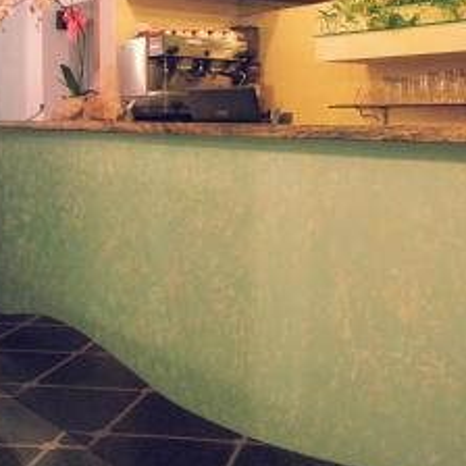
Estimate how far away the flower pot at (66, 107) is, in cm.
411.9
